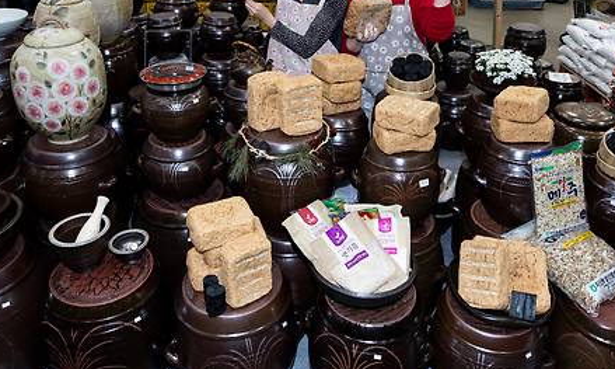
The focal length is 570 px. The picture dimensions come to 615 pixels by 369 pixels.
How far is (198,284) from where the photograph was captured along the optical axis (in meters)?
1.83

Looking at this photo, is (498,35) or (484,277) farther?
(498,35)

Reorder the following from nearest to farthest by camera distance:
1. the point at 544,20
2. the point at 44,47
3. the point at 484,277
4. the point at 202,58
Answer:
the point at 484,277 → the point at 44,47 → the point at 202,58 → the point at 544,20

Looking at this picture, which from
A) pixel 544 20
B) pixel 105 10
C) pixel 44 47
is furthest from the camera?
pixel 544 20

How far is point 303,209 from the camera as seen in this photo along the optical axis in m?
1.96

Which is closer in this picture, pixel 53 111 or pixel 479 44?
pixel 53 111

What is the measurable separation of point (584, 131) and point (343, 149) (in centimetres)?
107

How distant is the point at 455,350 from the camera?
1800 millimetres

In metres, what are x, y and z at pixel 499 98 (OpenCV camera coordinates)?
(0.77, -0.34, 2.20)

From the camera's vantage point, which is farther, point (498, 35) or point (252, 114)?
point (498, 35)

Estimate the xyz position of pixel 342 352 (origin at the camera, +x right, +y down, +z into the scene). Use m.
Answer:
(0.11, 0.52, 1.78)

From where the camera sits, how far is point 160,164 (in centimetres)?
235

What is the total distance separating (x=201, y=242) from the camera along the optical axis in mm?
1746

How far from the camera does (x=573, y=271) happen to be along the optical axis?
1.89 meters

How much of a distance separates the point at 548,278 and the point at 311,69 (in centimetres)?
138

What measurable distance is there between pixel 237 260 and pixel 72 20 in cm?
143

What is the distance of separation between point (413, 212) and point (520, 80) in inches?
34.6

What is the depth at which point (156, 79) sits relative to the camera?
7.55 ft

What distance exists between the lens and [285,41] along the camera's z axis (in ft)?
9.02

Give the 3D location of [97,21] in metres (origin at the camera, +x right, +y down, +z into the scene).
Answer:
(-0.95, -0.74, 2.62)

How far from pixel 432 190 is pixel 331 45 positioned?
1.02 metres

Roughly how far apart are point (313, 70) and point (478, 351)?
1393 millimetres

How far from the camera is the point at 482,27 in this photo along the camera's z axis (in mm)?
7464
